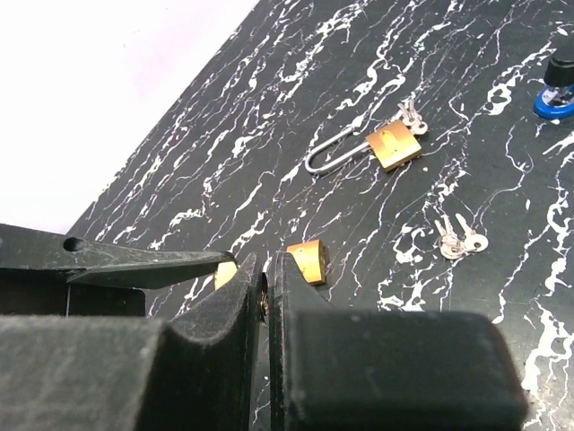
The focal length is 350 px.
the spot at (161, 78) depth value (cm) = 70.8
the spot at (147, 398) depth value (cm) = 3.4
the spot at (524, 331) depth value (cm) = 27.3
the spot at (177, 72) depth value (cm) = 72.2
the spot at (442, 239) depth value (cm) = 33.4
the spot at (126, 288) depth value (cm) = 21.8
depth reading for the spot at (217, 187) (cm) = 52.7
the spot at (147, 398) ↔ the spot at (217, 187) distance (cm) = 50.5
